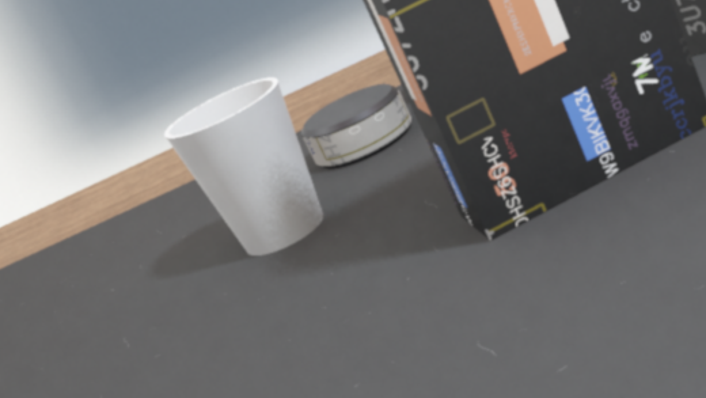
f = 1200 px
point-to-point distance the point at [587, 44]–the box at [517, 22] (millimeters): 43
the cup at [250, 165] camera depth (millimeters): 796
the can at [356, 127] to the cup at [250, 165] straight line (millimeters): 141
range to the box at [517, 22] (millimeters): 652
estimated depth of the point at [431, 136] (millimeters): 693
